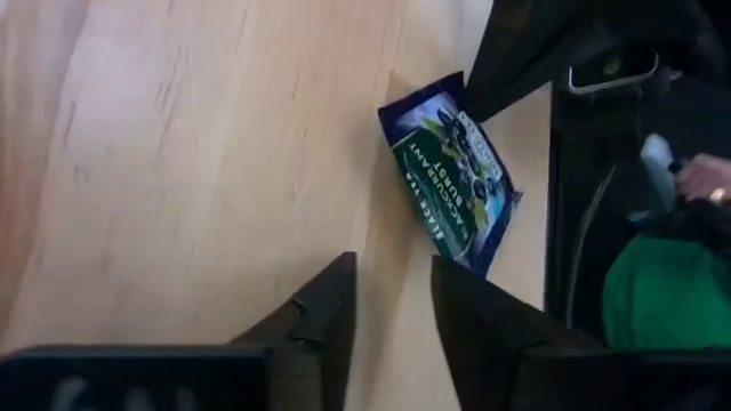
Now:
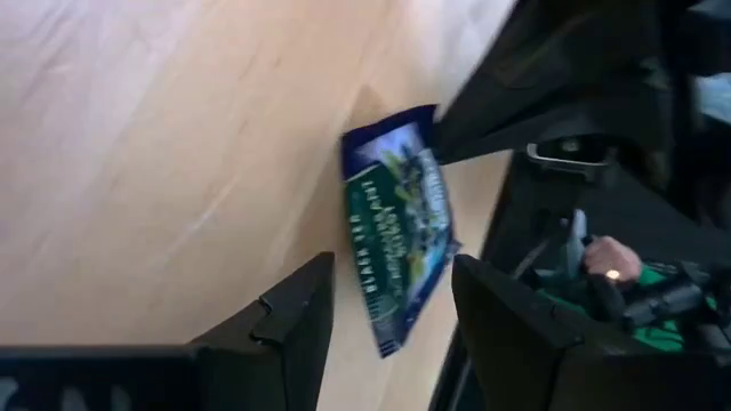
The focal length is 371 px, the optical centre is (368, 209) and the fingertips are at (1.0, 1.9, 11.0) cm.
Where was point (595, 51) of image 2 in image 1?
out of view
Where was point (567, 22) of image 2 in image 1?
out of view
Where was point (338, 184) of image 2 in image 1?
[390, 151]
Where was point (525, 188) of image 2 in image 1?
[576, 125]
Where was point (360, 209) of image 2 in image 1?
[411, 167]
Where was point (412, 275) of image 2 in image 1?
[475, 222]
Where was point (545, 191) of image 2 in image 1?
[594, 121]
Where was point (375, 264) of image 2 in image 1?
[436, 213]
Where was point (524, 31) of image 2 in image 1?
out of view
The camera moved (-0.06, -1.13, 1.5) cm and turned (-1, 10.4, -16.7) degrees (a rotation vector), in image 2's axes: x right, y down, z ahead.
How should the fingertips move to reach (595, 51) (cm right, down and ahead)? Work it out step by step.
In image 1: out of view, so can't triangulate
Depth by eye ≈ 11.2 cm
Right of the camera ≈ 7.0 cm
Down from the camera ≈ -4.8 cm
From the fingertips = (right, down, depth) - fingertips = (7.0, -4.8, 11.2) - (1.0, 1.9, 11.0) = (6.0, -6.7, 0.2) cm
Between the fingers? no
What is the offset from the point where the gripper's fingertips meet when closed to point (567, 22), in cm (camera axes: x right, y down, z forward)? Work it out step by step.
In image 1: out of view, so can't triangulate
Depth by eye ≈ 11.1 cm
Right of the camera = (x - centre x) * depth / focal length = (567 - 368) * 11.1 / 371 = 6.0 cm
Down from the camera = (y - centre y) * depth / focal length = (22 - 209) * 11.1 / 371 = -5.6 cm
From the fingertips = (right, down, depth) - fingertips = (6.0, -5.6, 11.1) - (1.0, 1.9, 11.0) = (5.0, -7.5, 0.1) cm
Between the fingers? no
